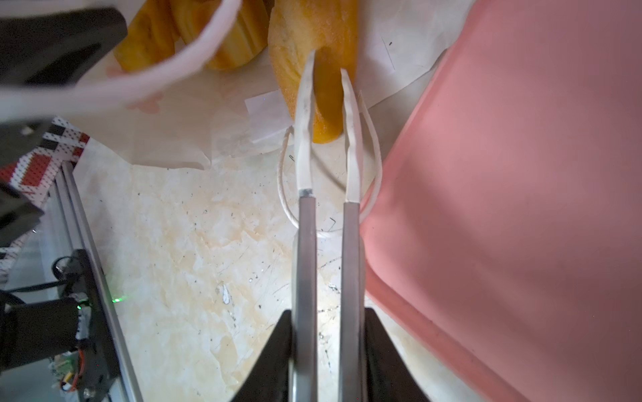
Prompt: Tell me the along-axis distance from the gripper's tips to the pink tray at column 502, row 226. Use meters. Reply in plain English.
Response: Still 0.041 m.

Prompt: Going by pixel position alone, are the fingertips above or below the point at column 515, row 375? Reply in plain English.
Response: In the picture, the fingertips are above the point at column 515, row 375.

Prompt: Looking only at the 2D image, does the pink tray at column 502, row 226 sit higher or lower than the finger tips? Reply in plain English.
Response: In the 2D image, the pink tray at column 502, row 226 appears higher than the finger tips.

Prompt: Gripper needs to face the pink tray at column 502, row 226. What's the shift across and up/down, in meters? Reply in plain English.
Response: Shift 0.099 m to the right and 0.018 m up.

